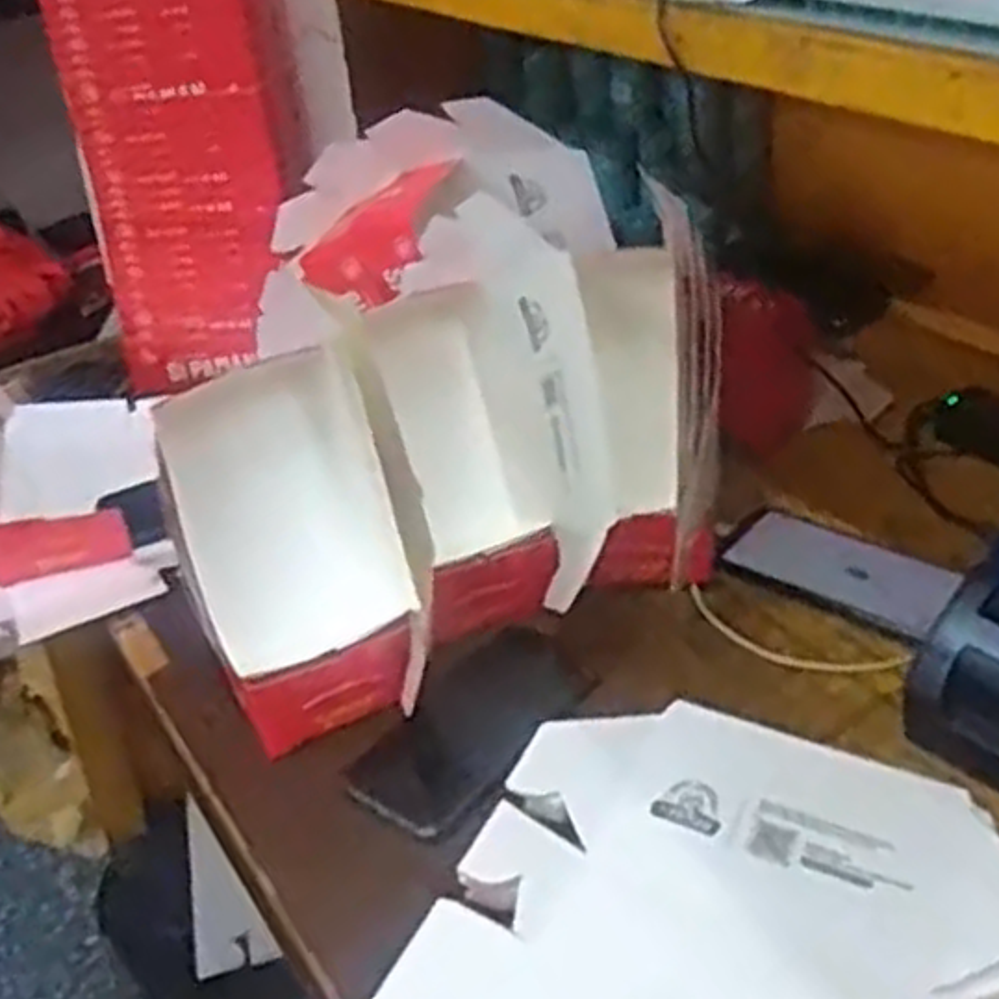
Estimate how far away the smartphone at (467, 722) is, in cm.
81.0
